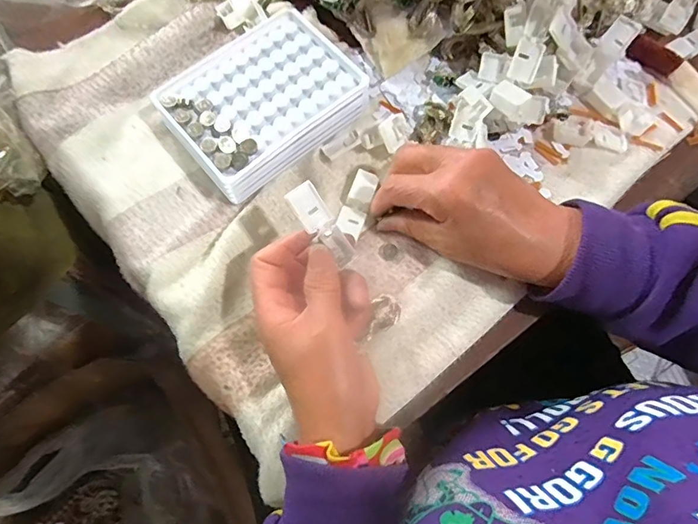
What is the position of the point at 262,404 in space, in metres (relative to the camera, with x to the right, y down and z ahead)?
(-0.057, 0.094, 0.298)

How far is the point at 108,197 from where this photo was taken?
1.104 ft

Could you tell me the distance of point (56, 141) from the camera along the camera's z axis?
13.71 inches

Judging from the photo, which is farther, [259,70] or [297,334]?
[259,70]

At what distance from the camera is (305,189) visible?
0.912 feet

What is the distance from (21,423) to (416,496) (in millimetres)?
697

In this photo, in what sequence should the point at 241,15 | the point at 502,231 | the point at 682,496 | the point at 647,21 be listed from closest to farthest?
the point at 682,496
the point at 502,231
the point at 241,15
the point at 647,21

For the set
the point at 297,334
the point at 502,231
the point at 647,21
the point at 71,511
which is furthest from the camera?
the point at 71,511

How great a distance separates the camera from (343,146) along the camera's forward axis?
0.358 meters

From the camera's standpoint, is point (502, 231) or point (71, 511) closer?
point (502, 231)

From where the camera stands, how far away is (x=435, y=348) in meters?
0.315

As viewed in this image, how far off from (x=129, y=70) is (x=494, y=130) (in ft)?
0.941

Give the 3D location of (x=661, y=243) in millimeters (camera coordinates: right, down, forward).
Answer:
(183, -10, 283)

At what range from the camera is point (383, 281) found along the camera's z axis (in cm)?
33.3

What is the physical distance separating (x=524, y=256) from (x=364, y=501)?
0.566 feet

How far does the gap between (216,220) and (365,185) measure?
0.360 ft

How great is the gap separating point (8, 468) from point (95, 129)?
2.013ft

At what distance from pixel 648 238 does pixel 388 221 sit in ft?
0.521

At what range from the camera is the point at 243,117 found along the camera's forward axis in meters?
0.333

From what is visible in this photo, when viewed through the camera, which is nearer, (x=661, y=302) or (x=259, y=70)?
(x=661, y=302)

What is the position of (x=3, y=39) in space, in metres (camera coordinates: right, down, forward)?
(-0.281, -0.180, 0.379)

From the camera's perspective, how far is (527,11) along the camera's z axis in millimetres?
361

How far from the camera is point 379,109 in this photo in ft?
1.244
